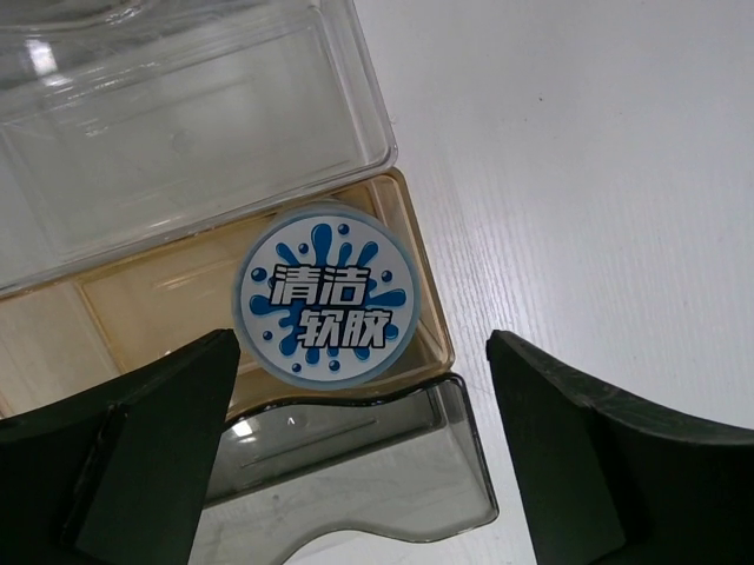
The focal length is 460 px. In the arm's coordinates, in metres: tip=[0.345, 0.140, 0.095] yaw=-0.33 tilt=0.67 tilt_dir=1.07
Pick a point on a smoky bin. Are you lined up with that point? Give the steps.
Smoky bin: at (389, 471)
Spot straight below the gripper: (359, 329)
Error right in the picture ≈ 0.020 m
Error up in the picture ≈ -0.105 m
Picture right, in the arm's axes = (cos(yaw), sin(yaw)) = (cos(-0.33), sin(-0.33)) = (0.946, -0.324)
Picture up, in the arm's axes = (-sin(yaw), cos(yaw)) = (0.324, 0.946)
Move = error right * picture right + error up * picture up = 0.020 * (0.946, -0.324) + (-0.105) * (0.324, 0.946) = (-0.015, -0.106) m
New position = tip + move = (0.345, 0.140) + (-0.015, -0.106) = (0.330, 0.034) m
Length of the move = sqrt((-0.015)^2 + (-0.106)^2) = 0.107 m
Lined up (within 0.02 m)? 0.107 >= 0.02, so no
